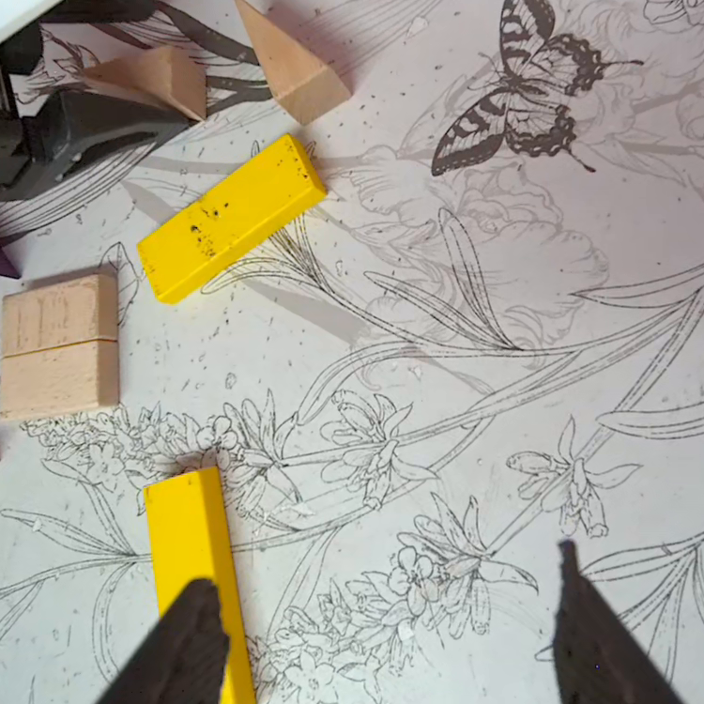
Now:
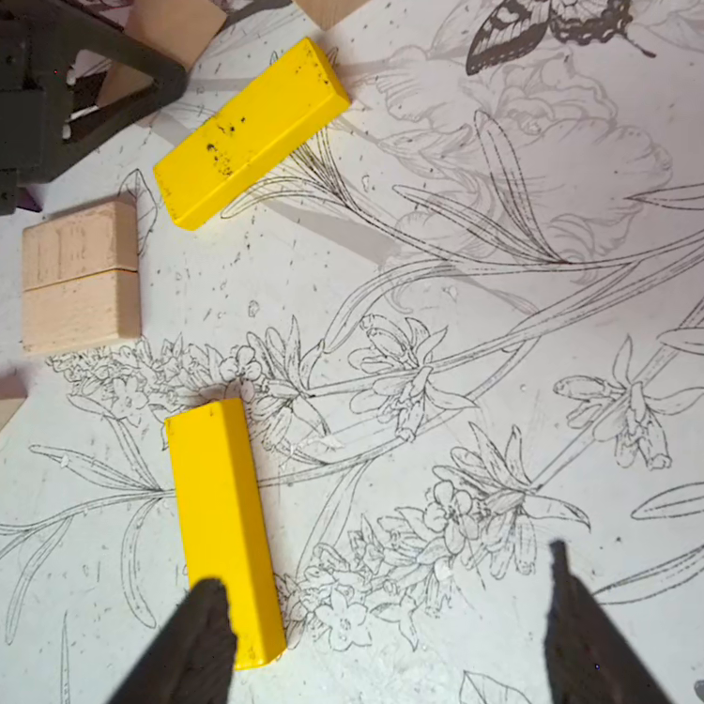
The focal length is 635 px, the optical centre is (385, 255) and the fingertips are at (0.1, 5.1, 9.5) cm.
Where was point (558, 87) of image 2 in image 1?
[512, 192]
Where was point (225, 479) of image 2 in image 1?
[202, 542]
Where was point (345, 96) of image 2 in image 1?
[322, 187]
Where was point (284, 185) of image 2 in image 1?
[262, 265]
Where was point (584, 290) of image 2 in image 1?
[533, 374]
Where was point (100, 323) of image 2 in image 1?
[81, 391]
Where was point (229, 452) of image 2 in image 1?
[206, 517]
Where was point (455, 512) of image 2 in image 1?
[418, 577]
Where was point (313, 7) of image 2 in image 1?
[294, 106]
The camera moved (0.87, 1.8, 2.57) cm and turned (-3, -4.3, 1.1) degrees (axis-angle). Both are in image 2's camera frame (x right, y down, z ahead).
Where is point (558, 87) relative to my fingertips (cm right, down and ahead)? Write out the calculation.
Same point in image 1: (512, 192)
Lens distortion: small, but non-square pixels can throw off triangulation
Depth by eye: about 23.2 cm
Right of the camera: about 6.4 cm
Down from the camera: about -5.7 cm
From the fingertips = (right, down, depth) - fingertips = (6.4, -5.7, 23.2) - (0.1, 5.1, 9.5) = (6.3, -10.8, 13.7) cm
Between the fingers? no
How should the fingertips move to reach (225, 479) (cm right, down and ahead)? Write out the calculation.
Same point in image 1: (202, 542)
Lens distortion: small
With the camera's turn undone = (202, 542) rotated by (3, 4.3, -1.1) degrees = (261, 501)
Parallax in x = 261 - 225 = 36 px
Pixels from centre = 261 - 385 = -124 px
Depth = (focal length * move right - pixels from centre * move ahead) / parallax = (635 * 0.87 - (-124) * 2.57) / 36 = (552.45 - (-318.68)) / 36 = 871.13 / 36 = 24.2 cm
Right of the camera: about -6.1 cm
Down from the camera: about 8.0 cm
From the fingertips = (right, down, depth) - fingertips = (-6.1, 8.0, 24.2) - (0.1, 5.1, 9.5) = (-6.2, 2.9, 14.7) cm
Between the fingers? no
